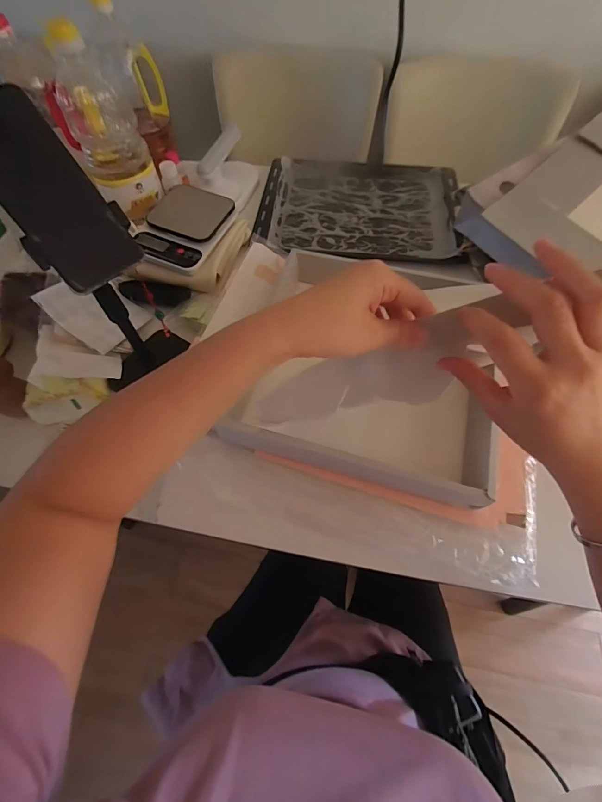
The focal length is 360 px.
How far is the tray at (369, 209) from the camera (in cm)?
73.6
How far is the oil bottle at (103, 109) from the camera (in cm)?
58.6
